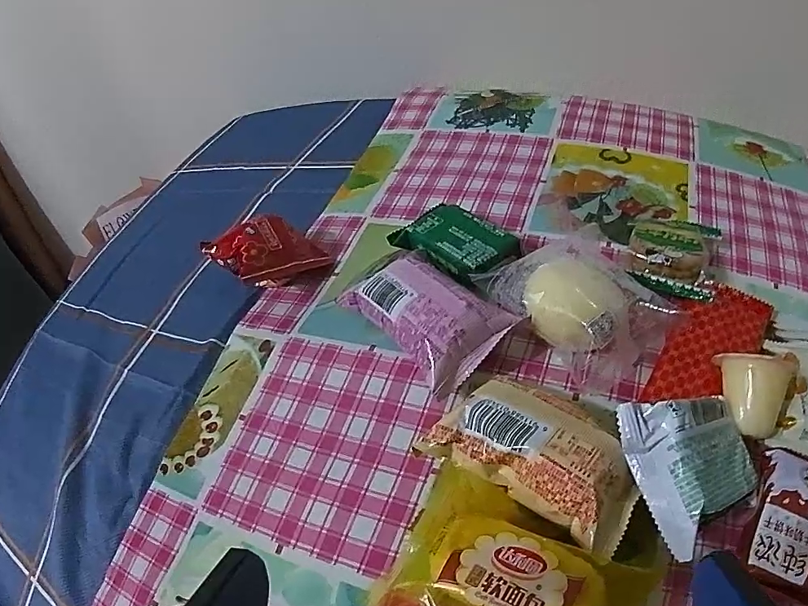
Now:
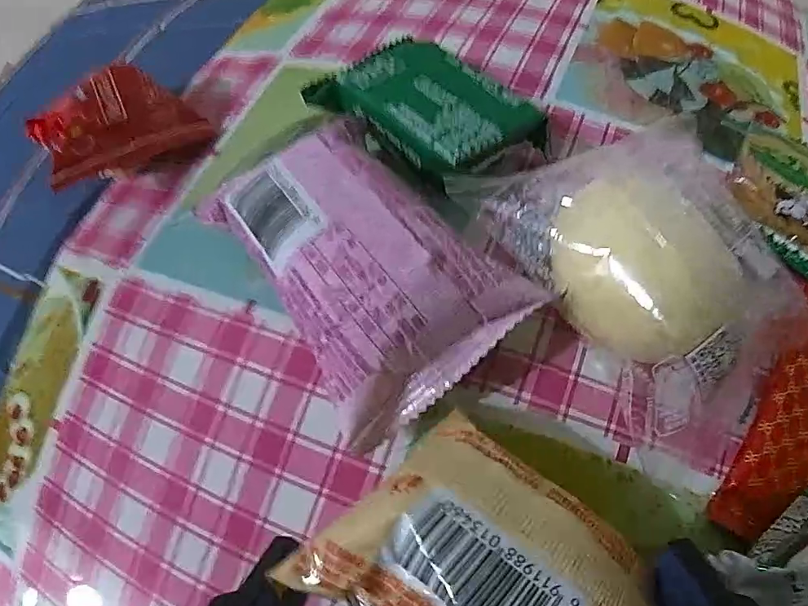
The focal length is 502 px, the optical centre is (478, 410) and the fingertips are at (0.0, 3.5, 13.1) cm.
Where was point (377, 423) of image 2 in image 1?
[446, 382]
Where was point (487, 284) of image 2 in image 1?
[493, 315]
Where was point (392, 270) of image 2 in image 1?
[449, 310]
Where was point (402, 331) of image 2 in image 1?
[456, 335]
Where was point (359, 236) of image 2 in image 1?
[433, 298]
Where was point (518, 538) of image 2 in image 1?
[517, 407]
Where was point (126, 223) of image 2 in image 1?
[284, 310]
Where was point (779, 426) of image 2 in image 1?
[665, 372]
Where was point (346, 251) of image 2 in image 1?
[427, 305]
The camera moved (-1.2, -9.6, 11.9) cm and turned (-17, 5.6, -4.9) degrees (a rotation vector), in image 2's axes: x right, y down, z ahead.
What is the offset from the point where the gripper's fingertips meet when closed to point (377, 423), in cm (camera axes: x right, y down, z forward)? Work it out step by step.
In image 1: (446, 382)
Lens distortion: small
Corrected for the turn = (446, 382) rotated by (17, -5.6, 4.9) degrees = (402, 219)
Disparity in y = 219 - 423 = -204 px
Pixels from centre = 219 - 410 = -191 px
Depth = (focal length × move down - pixels from centre × move ahead) / disparity = (502 × (-9.6) - (-191) × 11.9) / (-204) = (-4819.2 - (-2272.9)) / (-204) = -2546.3 / (-204) = 12.5 cm
Right of the camera = (x - centre x) × depth / focal length = (377 - 478) × 12.5 / 502 = -2.5 cm
Down from the camera = (y - centre y) × depth / focal length = (423 - 410) × 12.5 / 502 = 0.3 cm
Offset = (right, down, depth) - fingertips = (-2.5, 0.3, 12.5) - (0.0, 3.5, 13.1) = (-2.5, -3.2, -0.6) cm
Would closing now pinch that exact spot? no
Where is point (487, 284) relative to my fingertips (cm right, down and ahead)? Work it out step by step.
In image 1: (493, 315)
Lens distortion: small
Corrected for the turn = (493, 315) rotated by (17, -5.6, 4.9) degrees = (458, 146)
Disparity in y = 146 - 284 = -138 px
Pixels from centre = 146 - 410 = -264 px
Depth = (focal length × move down - pixels from centre × move ahead) / disparity = (502 × (-9.6) - (-264) × 11.9) / (-138) = (-4819.2 - (-3141.6)) / (-138) = -1677.6 / (-138) = 12.2 cm
Right of the camera = (x - centre x) × depth / focal length = (487 - 478) × 12.2 / 502 = 0.2 cm
Down from the camera = (y - centre y) × depth / focal length = (284 - 410) × 12.2 / 502 = -3.1 cm
Offset = (right, down, depth) - fingertips = (0.2, -3.1, 12.2) - (0.0, 3.5, 13.1) = (0.2, -6.6, -0.9) cm
Would closing now pinch that exact spot? no
